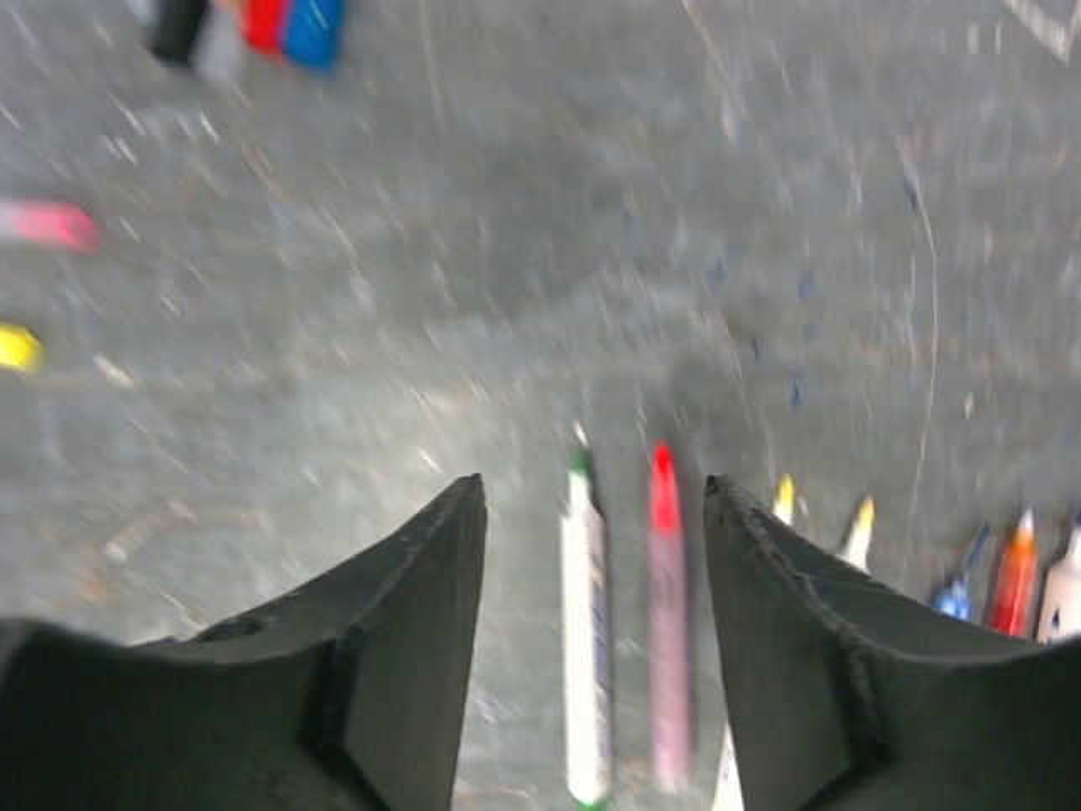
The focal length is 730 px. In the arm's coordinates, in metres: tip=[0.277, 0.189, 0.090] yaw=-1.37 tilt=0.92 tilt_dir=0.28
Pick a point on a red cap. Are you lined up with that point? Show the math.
Red cap: at (662, 465)
Spot straight below the gripper: (626, 467)
Error right in the picture ≈ 0.011 m
Error up in the picture ≈ 0.001 m
Picture right, in the arm's axes = (cos(yaw), sin(yaw)) = (cos(-1.37), sin(-1.37)) = (0.199, -0.980)
Picture up, in the arm's axes = (-sin(yaw), cos(yaw)) = (0.980, 0.199)
Move = error right * picture right + error up * picture up = 0.011 * (0.199, -0.980) + 0.001 * (0.980, 0.199) = (0.003, -0.011) m
Goal = tip + move = (0.277, 0.189) + (0.003, -0.011) = (0.280, 0.178) m
Length of the move = sqrt(0.003^2 + (-0.011)^2) = 0.011 m
Lined up (within 0.02 m)? 0.011 < 0.02, so yes
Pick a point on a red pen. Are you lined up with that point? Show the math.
Red pen: at (668, 544)
Spot straight below the gripper: (626, 467)
Error right in the picture ≈ 0.012 m
Error up in the picture ≈ -0.024 m
Picture right, in the arm's axes = (cos(yaw), sin(yaw)) = (cos(-1.37), sin(-1.37)) = (0.199, -0.980)
Picture up, in the arm's axes = (-sin(yaw), cos(yaw)) = (0.980, 0.199)
Move = error right * picture right + error up * picture up = 0.012 * (0.199, -0.980) + (-0.024) * (0.980, 0.199) = (-0.021, -0.017) m
Goal = tip + move = (0.277, 0.189) + (-0.021, -0.017) = (0.256, 0.172) m
Length of the move = sqrt((-0.021)^2 + (-0.017)^2) = 0.027 m
Lined up (within 0.02 m)? 0.027 >= 0.02, so no
